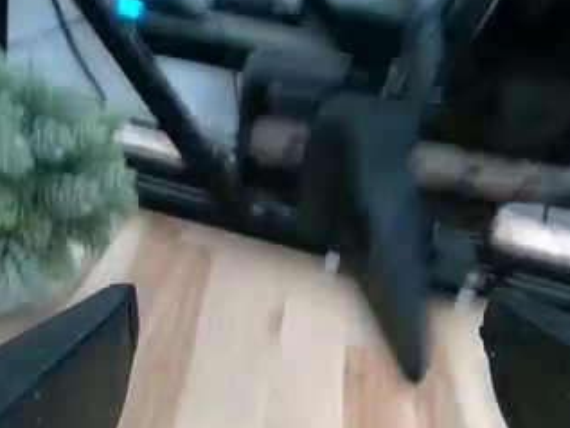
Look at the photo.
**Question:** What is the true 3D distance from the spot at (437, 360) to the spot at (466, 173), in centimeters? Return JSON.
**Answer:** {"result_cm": 22.9}

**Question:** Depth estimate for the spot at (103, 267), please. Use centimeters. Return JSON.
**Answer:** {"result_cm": 39.4}

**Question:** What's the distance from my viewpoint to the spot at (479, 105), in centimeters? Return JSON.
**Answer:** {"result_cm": 19.3}

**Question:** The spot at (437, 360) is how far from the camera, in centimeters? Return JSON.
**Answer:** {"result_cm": 39.5}

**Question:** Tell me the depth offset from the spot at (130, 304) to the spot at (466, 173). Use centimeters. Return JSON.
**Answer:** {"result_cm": 10.0}

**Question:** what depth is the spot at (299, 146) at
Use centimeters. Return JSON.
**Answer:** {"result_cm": 19.4}

